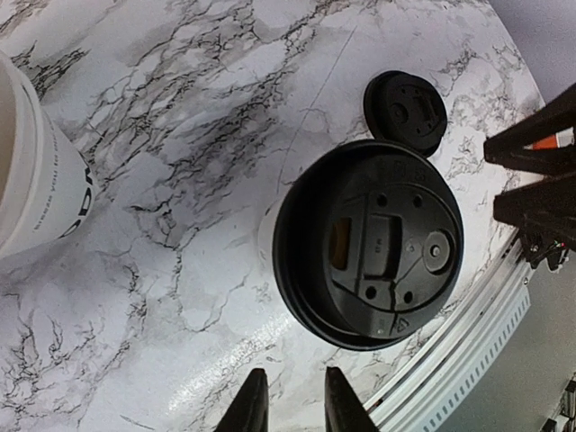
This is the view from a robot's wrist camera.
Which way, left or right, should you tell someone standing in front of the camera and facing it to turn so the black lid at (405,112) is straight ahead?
left

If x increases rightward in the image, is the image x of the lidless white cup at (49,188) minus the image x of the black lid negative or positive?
negative

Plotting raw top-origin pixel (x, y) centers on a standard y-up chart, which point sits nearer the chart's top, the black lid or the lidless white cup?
the lidless white cup

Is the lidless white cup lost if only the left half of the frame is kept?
no

